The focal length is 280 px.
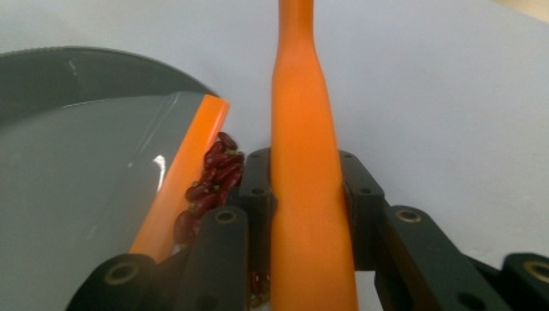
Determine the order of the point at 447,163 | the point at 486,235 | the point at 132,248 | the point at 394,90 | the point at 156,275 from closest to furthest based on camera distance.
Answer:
1. the point at 156,275
2. the point at 132,248
3. the point at 486,235
4. the point at 447,163
5. the point at 394,90

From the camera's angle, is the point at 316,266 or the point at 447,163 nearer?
the point at 316,266

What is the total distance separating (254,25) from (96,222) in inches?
7.41

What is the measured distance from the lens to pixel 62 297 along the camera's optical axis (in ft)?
0.418

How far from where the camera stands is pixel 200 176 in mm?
149

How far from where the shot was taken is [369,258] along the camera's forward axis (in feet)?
0.259

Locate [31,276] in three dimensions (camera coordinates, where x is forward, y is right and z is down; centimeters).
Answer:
(13.1, -11.4, 5.7)

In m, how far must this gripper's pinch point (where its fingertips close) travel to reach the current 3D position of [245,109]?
0.089

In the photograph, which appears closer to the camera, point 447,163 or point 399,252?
point 399,252

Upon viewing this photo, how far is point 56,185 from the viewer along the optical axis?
15.6 cm

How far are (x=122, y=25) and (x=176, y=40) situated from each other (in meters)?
0.052

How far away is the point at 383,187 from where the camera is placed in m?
0.162

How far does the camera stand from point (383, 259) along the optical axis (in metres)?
0.071

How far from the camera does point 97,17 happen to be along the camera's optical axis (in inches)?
9.35

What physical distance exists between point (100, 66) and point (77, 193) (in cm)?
8.4

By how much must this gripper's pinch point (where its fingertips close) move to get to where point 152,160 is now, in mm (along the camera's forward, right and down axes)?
(53, -81, -3)

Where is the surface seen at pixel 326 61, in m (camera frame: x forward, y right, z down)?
(0.217, 0.041, -0.072)

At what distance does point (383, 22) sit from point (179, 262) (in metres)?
0.258

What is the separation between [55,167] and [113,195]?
0.042m

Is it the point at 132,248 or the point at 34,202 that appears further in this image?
the point at 34,202

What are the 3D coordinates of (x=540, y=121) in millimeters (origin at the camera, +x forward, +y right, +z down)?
(193, 184, -23)

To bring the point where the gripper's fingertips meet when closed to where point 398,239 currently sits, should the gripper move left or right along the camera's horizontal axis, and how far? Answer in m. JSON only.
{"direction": "right", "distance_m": 0.019}

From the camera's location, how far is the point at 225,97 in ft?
0.636

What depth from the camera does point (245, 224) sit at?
0.068 metres

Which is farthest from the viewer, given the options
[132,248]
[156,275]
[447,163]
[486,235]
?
[447,163]

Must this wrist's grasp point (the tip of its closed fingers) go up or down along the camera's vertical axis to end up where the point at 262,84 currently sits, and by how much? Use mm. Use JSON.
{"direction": "up", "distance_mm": 56}

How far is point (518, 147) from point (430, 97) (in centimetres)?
6.2
